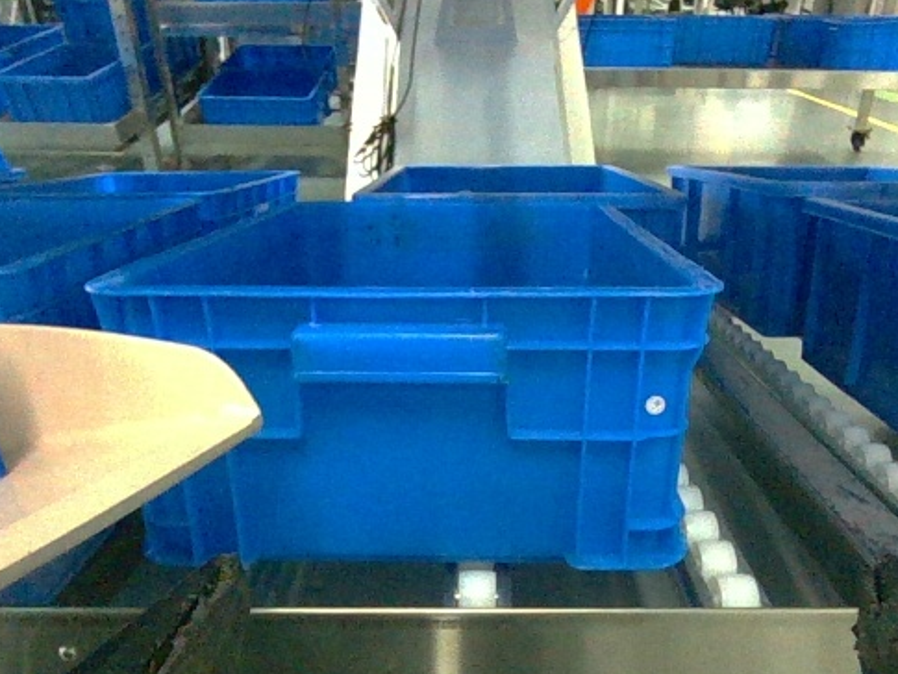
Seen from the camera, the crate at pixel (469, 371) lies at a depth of 14.3 in.
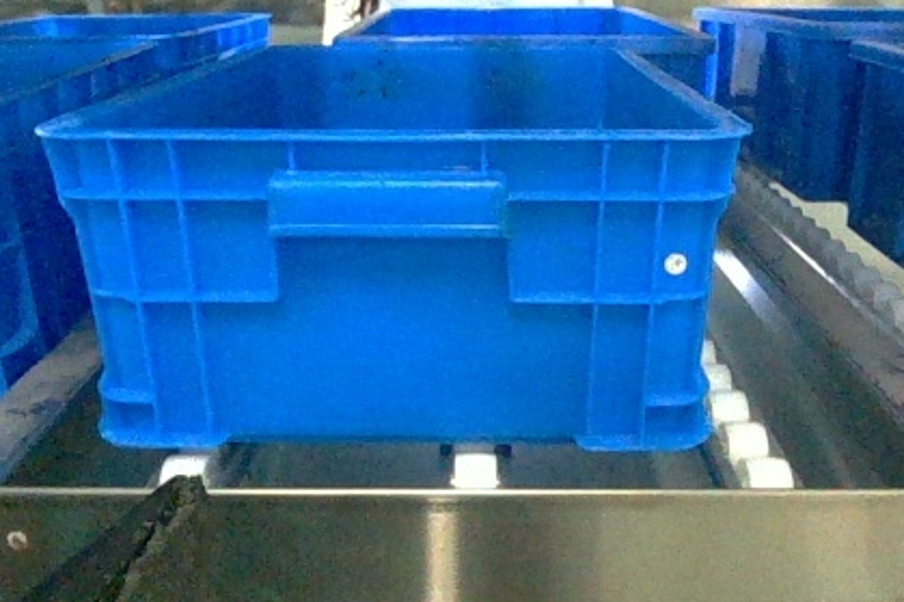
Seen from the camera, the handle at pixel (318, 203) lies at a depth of 14.7 in.
